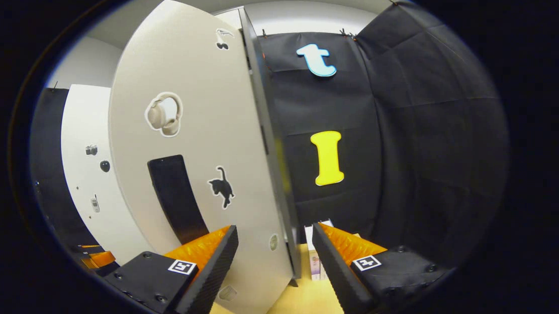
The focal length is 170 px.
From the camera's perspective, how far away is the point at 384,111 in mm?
694

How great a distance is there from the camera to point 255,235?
0.217 m

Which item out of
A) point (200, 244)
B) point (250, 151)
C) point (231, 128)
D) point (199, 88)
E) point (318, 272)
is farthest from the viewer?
point (318, 272)

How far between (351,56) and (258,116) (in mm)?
896

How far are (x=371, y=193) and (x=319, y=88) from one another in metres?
0.713

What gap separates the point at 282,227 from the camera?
31.6 cm

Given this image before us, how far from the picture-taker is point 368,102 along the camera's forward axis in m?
0.744

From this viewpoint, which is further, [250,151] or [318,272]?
[318,272]

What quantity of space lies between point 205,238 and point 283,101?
730 mm

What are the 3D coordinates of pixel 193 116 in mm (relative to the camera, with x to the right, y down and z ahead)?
(-86, -47, 141)

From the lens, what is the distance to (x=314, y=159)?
2.456 feet

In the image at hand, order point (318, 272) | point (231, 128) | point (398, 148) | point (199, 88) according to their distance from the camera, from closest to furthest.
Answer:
point (199, 88), point (231, 128), point (318, 272), point (398, 148)

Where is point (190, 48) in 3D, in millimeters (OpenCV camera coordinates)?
(-105, -149, 126)

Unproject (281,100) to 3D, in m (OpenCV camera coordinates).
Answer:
(0.014, -0.305, 0.721)

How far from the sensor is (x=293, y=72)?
719 mm

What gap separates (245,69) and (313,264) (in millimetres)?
624

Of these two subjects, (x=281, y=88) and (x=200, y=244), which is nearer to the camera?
(x=200, y=244)

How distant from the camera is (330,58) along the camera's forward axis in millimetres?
722

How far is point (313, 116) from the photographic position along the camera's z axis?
0.737 meters

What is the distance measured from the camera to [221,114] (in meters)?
0.186

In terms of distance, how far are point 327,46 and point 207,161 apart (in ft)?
3.326

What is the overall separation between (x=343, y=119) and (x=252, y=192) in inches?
27.14

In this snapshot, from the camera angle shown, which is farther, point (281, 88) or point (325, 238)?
point (281, 88)
